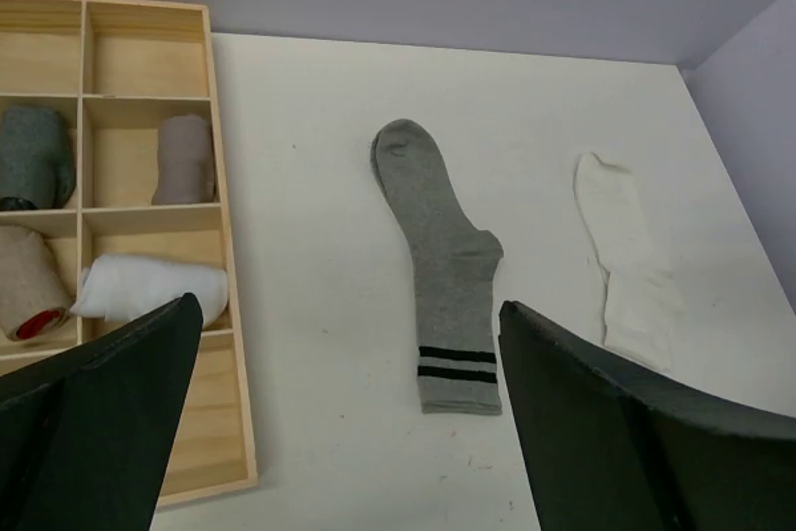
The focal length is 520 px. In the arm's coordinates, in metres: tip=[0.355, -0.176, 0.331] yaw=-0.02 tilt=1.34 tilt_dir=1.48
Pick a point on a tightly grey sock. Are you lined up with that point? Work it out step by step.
Tightly grey sock: pixel (455, 257)
Where the gripper would land if lowered straight down: (250, 423)
Gap right in the image ≈ 0.189 m
Gap up in the image ≈ 0.175 m
Image right, in the arm's axes = (cos(yaw), sin(yaw)) = (cos(-0.02), sin(-0.02)) = (1.000, -0.020)
Image up, in the arm's axes = (-sin(yaw), cos(yaw)) = (0.020, 1.000)
Move = gap right * image right + gap up * image up = 0.189 * (1.000, -0.020) + 0.175 * (0.020, 1.000) = (0.193, 0.171) m
Target = tip + move = (0.355, -0.176) + (0.193, 0.171) = (0.548, -0.005) m
Distance to move = sqrt(0.193^2 + 0.171^2) = 0.258 m
Lined up (within 0.02 m)? 0.258 >= 0.02, so no
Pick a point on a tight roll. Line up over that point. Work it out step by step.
Tight roll: pixel (8, 264)
Where the gripper would land if lowered straight down: (250, 423)
Gap right in the image ≈ -0.186 m
Gap up in the image ≈ 0.100 m
Image right, in the arm's axes = (cos(yaw), sin(yaw)) = (cos(-0.02), sin(-0.02)) = (1.000, -0.020)
Image up, in the arm's axes = (-sin(yaw), cos(yaw)) = (0.020, 1.000)
Move = gap right * image right + gap up * image up = -0.186 * (1.000, -0.020) + 0.100 * (0.020, 1.000) = (-0.184, 0.104) m
Target = tip + move = (0.355, -0.176) + (-0.184, 0.104) = (0.171, -0.072) m
Distance to move = sqrt((-0.184)^2 + 0.104^2) = 0.211 m
Already lined up (within 0.02 m)? 0.211 >= 0.02, so no
